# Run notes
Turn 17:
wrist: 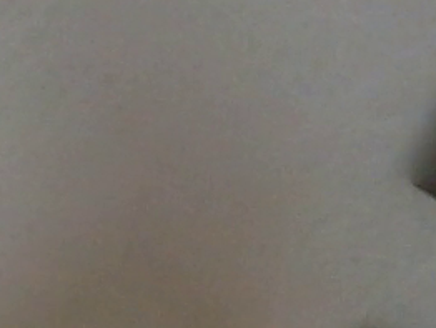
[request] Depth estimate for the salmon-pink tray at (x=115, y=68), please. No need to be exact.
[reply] 7 centimetres
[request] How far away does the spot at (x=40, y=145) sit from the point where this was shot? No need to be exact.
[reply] 7 centimetres
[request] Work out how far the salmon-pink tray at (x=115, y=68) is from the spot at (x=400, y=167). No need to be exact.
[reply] 4 centimetres
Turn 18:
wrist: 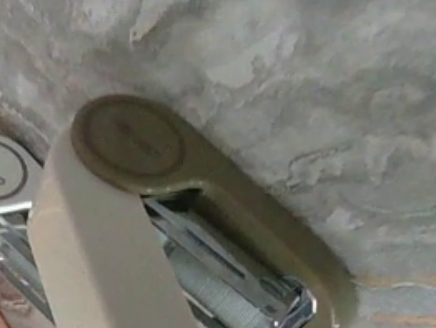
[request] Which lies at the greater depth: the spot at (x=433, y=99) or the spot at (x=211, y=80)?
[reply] The spot at (x=211, y=80)
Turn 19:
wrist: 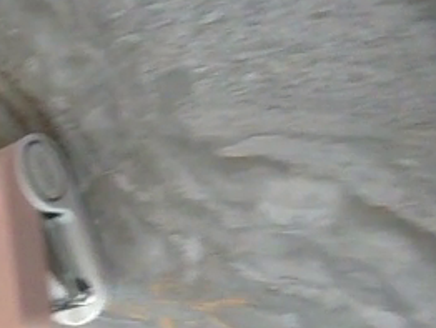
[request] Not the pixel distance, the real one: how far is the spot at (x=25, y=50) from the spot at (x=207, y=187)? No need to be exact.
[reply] 8 centimetres
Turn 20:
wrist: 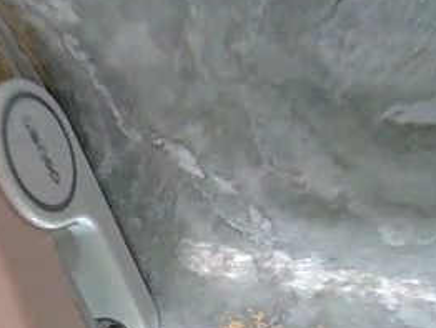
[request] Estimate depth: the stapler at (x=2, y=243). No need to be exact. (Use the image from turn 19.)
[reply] 18 centimetres
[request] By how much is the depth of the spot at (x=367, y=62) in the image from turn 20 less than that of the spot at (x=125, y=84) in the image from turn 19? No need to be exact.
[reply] 10 centimetres
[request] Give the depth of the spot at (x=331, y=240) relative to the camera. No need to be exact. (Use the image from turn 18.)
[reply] 13 centimetres
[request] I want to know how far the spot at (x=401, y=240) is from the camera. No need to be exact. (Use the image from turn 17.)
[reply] 9 centimetres
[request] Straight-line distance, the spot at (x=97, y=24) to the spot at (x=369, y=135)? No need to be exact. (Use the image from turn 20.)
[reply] 5 centimetres
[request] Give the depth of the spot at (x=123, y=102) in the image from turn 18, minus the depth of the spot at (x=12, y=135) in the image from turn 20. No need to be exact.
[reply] 3 centimetres
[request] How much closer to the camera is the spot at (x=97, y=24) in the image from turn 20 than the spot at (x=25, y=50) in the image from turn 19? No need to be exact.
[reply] 10 centimetres
